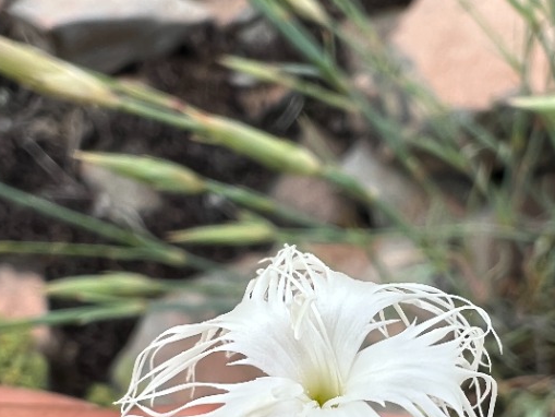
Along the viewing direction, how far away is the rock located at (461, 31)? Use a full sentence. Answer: From where the picture was taken, the rock located at (461, 31) is about 35.2 centimeters away.
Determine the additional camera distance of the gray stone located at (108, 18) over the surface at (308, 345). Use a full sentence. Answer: The depth of the gray stone located at (108, 18) exceeds that of the surface at (308, 345) by 17.2 centimeters.
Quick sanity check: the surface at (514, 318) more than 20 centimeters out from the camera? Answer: yes
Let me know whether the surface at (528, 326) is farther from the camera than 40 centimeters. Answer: no
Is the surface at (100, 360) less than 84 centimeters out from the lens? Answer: yes
